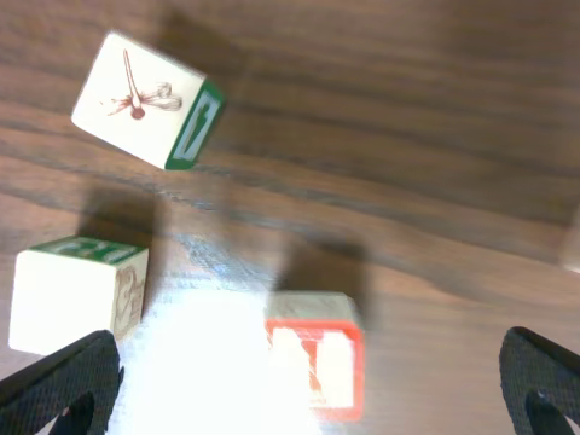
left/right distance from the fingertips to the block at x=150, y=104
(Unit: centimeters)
Around 4.5cm left.
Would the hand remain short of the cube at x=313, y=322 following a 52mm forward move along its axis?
no
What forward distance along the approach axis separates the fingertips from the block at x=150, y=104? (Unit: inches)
Approximately 1.8in.
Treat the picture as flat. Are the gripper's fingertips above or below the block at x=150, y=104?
In the picture, the gripper's fingertips are below the block at x=150, y=104.
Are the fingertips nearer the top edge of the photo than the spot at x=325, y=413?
Yes.
